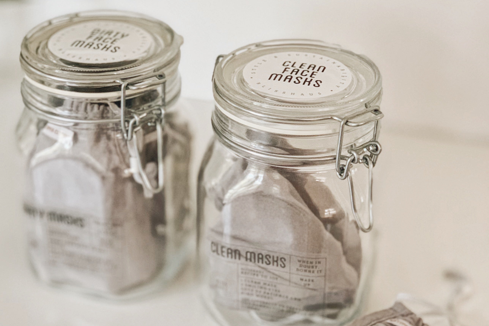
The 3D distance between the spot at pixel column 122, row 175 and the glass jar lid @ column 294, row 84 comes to 126 millimeters.
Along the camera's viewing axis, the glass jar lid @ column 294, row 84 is 626 millimeters out.
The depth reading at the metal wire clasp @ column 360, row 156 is 621 millimeters.
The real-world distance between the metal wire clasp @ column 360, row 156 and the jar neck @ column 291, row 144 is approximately 42 millimeters.
